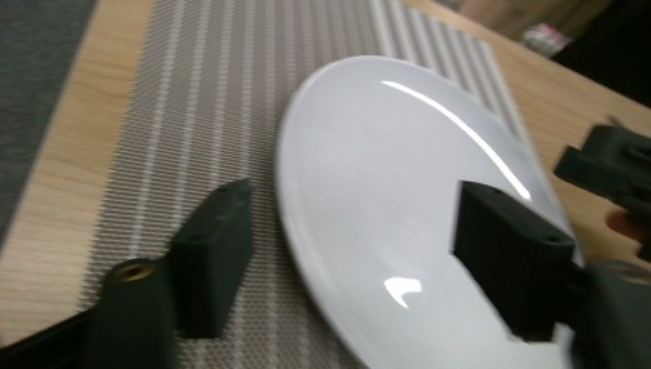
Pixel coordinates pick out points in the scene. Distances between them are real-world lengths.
Prompt: Please compute the straight-line distance between the spot at pixel (353,65) and the spot at pixel (13,242). Reply in plain English.
Response: Straight-line distance, the spot at pixel (353,65) to the spot at pixel (13,242): 17.4 cm.

Prompt: From the spot at pixel (142,169), how far is the spot at pixel (426,275)? Reply in plain English.
Response: Taking depth into account, the spot at pixel (142,169) and the spot at pixel (426,275) are 14.1 cm apart.

Prompt: how far is the spot at pixel (329,169) from the spot at pixel (14,263) in real life
Reply in plain English.
Response: A straight line from the spot at pixel (14,263) to the spot at pixel (329,169) would be 12.6 cm long.

Prompt: Going by depth from the camera, is the spot at pixel (547,325) the nearer one relative to the spot at pixel (13,242)?
Response: yes

Prompt: How far does the camera sit from the spot at pixel (426,275)? Reply in plain English.
Response: The camera depth at the spot at pixel (426,275) is 17.2 cm.

